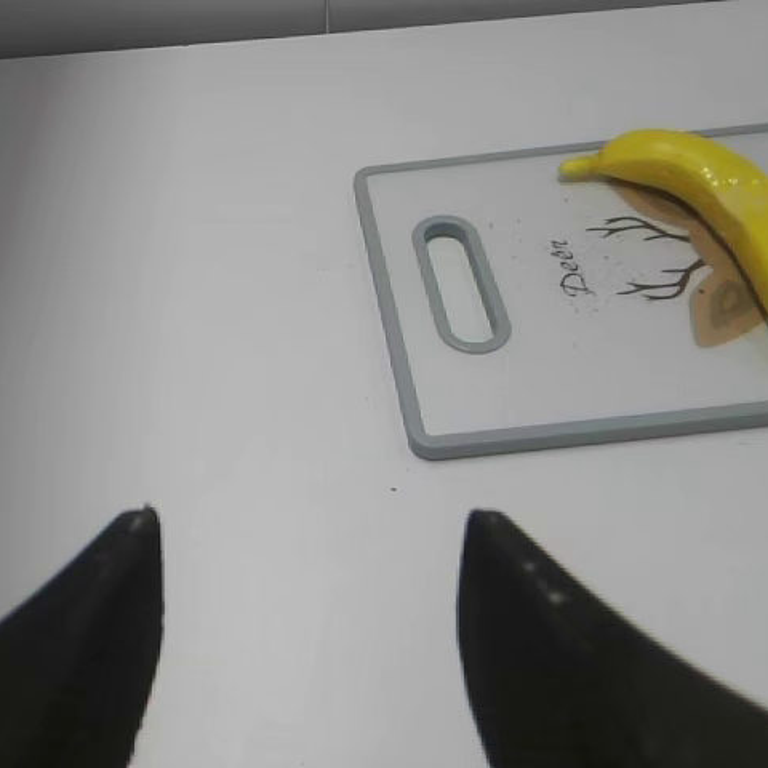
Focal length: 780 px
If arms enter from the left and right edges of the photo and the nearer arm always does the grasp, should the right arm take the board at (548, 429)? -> yes
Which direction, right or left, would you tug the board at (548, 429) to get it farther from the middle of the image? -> right
